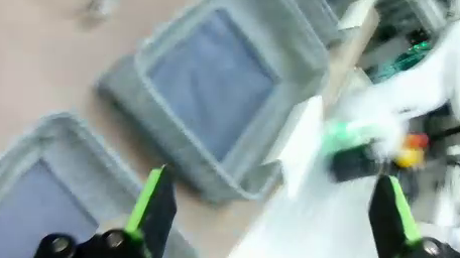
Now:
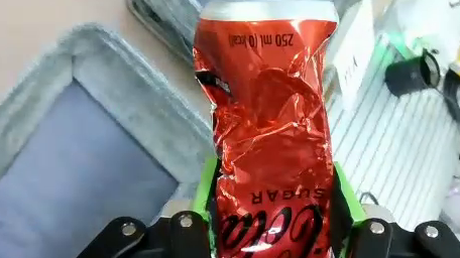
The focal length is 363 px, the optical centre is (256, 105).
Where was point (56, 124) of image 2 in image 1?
[22, 199]
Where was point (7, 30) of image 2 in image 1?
out of view
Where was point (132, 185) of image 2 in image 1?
out of view
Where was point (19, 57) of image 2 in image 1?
out of view
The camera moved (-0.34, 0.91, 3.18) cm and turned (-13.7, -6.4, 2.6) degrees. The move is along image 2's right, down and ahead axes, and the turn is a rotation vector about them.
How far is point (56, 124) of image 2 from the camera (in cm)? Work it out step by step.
In image 1: (22, 199)
Lens distortion: too large to triangulate
Estimated depth ≈ 36.4 cm
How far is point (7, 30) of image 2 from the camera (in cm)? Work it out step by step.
In image 1: out of view, so can't triangulate
Estimated depth ≈ 35.5 cm
